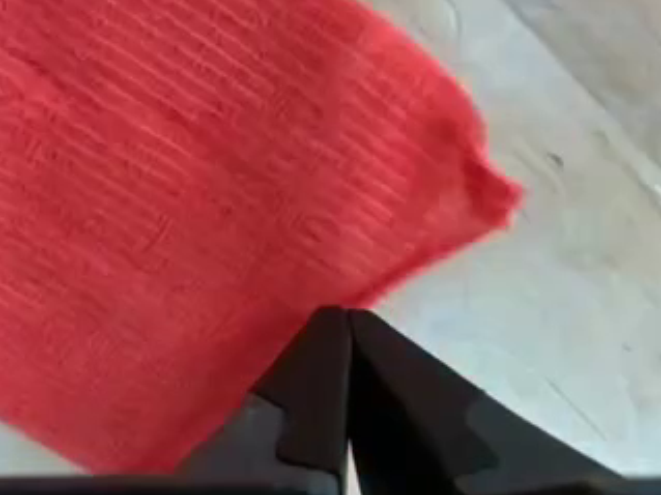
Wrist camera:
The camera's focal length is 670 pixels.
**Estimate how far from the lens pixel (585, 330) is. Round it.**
From where the picture was taken, pixel (585, 330) is about 13cm away.

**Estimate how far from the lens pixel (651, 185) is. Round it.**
From where the picture was taken, pixel (651, 185) is about 12cm away.

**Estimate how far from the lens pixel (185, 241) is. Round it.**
From where the picture was taken, pixel (185, 241) is about 12cm away.

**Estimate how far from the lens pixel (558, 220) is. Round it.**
From where the picture was taken, pixel (558, 220) is about 12cm away.

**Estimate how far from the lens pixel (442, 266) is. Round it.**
From where the picture was taken, pixel (442, 266) is about 12cm away.

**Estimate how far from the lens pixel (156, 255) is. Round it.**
From where the picture was taken, pixel (156, 255) is about 12cm away.

